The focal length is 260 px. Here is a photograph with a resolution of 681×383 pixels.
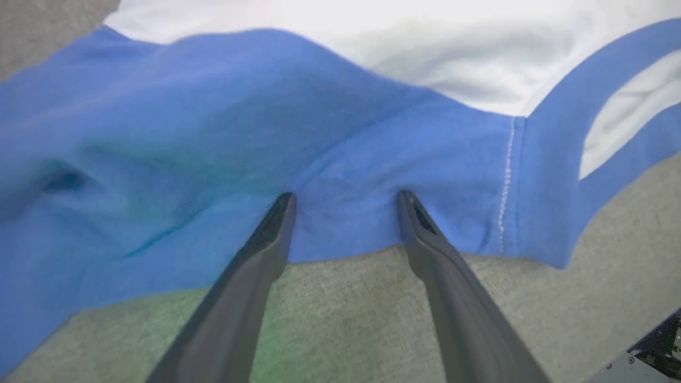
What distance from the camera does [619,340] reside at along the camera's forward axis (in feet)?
0.305

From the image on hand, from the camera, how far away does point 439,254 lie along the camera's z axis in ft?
0.250
